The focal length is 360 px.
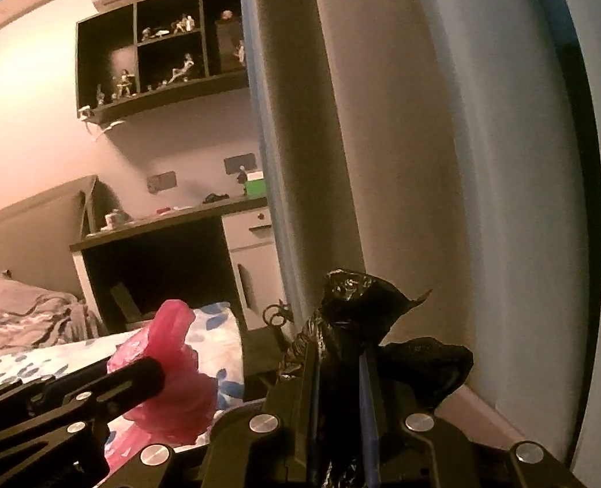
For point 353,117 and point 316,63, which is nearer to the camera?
point 353,117

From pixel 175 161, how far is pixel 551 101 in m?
2.019

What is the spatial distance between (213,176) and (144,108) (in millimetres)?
575

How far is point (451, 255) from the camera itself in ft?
0.998

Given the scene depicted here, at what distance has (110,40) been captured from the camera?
1.625 meters

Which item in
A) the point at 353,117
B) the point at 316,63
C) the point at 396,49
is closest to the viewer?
the point at 396,49

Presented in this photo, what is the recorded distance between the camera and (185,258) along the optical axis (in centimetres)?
166.0

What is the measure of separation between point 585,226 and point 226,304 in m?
0.597

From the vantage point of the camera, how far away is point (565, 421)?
16.0 centimetres

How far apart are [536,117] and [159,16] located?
2082 mm

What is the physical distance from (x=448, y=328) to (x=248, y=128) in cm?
185.5

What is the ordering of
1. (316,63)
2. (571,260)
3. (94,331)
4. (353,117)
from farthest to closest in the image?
(94,331) → (316,63) → (353,117) → (571,260)

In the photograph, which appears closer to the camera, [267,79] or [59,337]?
[267,79]

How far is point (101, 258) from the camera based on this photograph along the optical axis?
5.082 feet

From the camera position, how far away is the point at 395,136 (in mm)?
302

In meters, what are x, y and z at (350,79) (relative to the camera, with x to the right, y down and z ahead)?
(0.044, -0.158, 0.315)

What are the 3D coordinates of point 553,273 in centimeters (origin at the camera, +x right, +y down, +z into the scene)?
(14.0, 1.4, 16.3)

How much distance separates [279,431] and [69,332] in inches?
62.67

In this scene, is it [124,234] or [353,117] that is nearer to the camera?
[353,117]

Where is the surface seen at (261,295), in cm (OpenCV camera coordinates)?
(-17.0, 21.7, 152.1)

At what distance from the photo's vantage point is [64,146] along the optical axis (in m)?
1.772

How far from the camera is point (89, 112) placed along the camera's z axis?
151.5 cm

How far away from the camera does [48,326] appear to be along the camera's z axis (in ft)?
4.060
